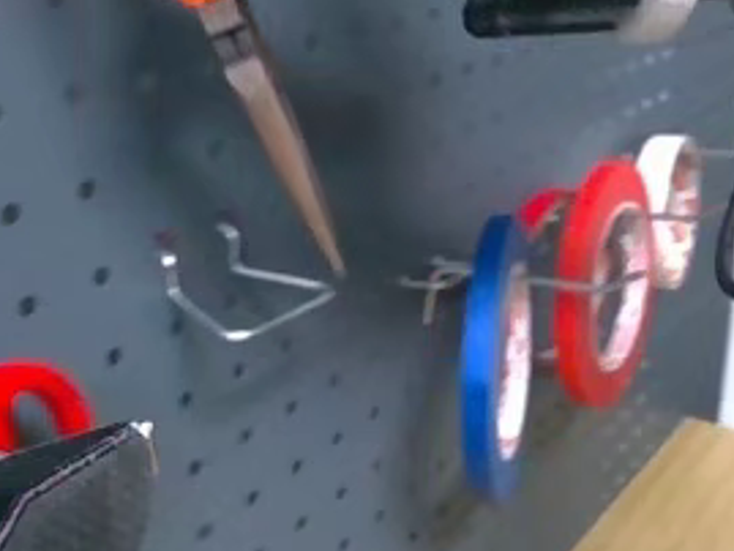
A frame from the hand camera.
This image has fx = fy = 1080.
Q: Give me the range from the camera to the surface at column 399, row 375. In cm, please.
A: 44.1 cm
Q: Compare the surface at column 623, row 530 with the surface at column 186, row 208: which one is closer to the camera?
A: the surface at column 186, row 208
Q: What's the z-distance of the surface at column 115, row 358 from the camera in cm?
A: 31.6 cm
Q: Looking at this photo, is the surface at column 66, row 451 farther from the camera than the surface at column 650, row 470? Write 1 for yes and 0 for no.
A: 0
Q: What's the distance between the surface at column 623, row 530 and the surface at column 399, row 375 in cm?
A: 25.7 cm
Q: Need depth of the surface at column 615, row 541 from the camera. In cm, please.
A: 61.7 cm
